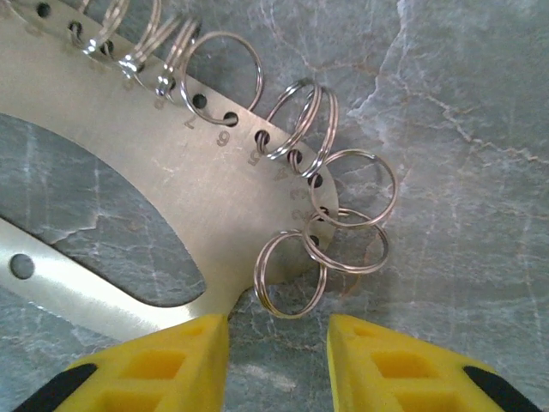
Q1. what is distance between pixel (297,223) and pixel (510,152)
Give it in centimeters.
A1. 6.2 cm.

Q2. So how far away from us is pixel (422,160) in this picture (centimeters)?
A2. 9.3 cm.

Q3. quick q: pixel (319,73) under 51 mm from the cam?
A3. No.

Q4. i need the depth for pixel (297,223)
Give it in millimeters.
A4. 96 mm.

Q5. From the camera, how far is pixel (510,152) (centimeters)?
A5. 9.1 cm.

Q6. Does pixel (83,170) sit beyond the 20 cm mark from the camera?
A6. No.

